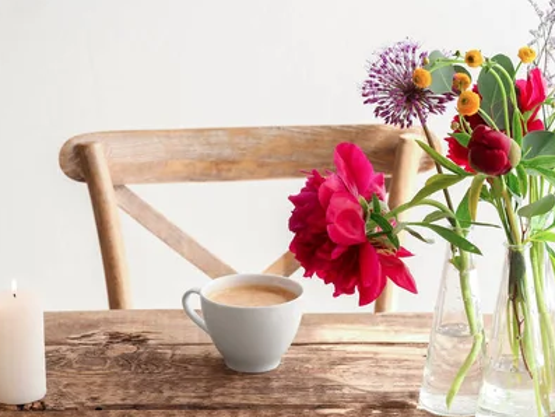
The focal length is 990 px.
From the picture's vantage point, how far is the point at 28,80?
210 centimetres

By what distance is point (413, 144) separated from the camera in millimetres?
1371

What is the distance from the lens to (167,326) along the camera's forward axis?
3.52 ft

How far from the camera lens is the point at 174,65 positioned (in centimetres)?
210

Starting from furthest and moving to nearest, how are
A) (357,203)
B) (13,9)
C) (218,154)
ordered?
(13,9), (218,154), (357,203)

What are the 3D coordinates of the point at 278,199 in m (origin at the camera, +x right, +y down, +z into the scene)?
(0.00, -0.02, 2.20)

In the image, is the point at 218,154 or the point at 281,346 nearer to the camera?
the point at 281,346

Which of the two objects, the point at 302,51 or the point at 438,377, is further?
the point at 302,51

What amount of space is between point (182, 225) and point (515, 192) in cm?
143

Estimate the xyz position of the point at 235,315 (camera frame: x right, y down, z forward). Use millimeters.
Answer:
(-39, 99, 915)

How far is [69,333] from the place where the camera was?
3.46ft

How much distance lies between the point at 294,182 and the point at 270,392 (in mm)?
1262

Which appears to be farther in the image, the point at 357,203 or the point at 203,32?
the point at 203,32

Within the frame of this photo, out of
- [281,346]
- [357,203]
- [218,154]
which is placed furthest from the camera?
[218,154]

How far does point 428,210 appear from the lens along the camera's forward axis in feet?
6.75

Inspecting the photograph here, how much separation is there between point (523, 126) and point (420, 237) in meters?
0.12

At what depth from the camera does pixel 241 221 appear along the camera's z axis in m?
2.20

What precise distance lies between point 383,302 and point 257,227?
0.89m

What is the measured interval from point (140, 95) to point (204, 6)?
0.23 m

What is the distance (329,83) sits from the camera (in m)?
2.12

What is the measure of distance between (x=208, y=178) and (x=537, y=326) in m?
0.71

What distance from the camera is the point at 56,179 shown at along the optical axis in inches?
84.6

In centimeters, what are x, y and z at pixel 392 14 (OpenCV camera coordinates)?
(25, -41, 211)
